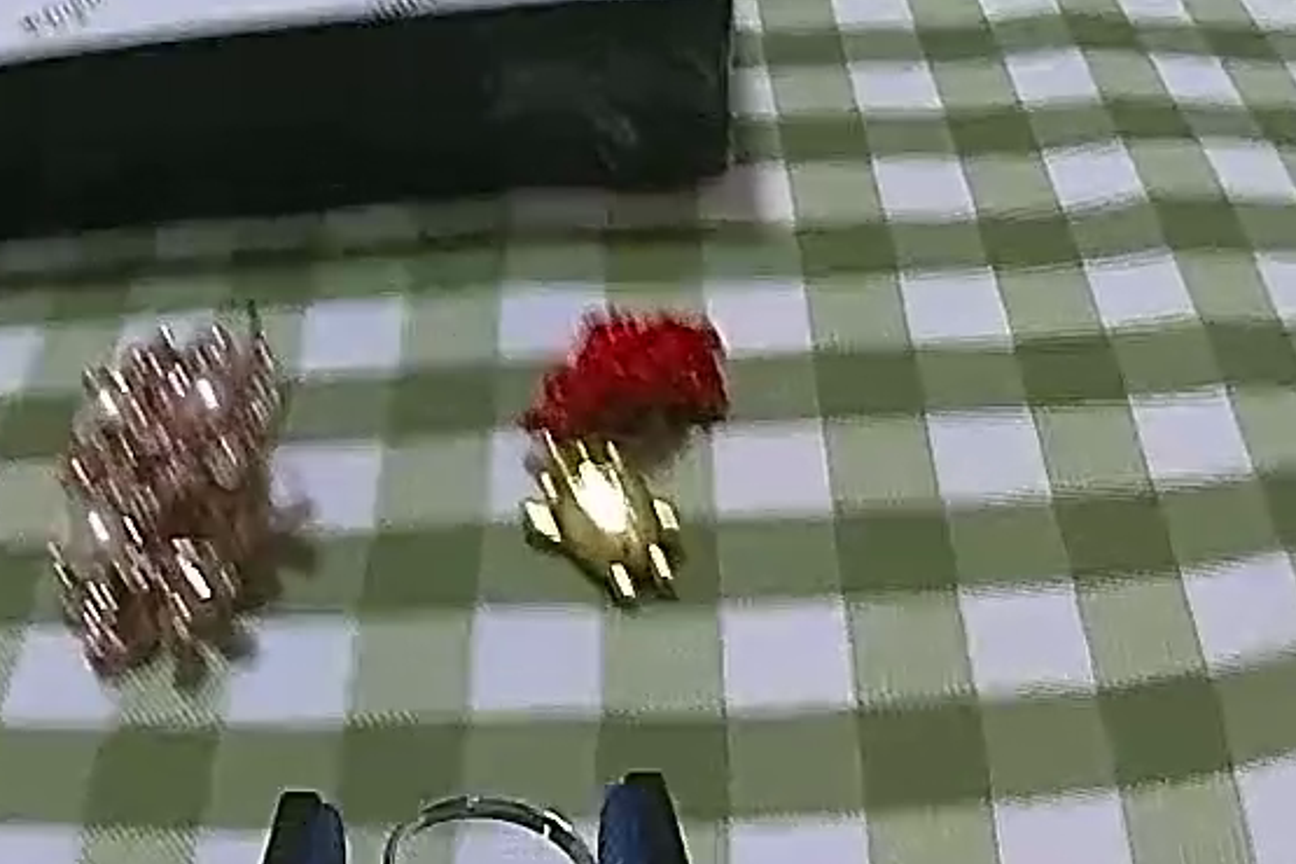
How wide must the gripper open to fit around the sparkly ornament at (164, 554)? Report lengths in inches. 1.0 in.
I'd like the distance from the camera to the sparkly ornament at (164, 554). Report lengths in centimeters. 17.0 cm.
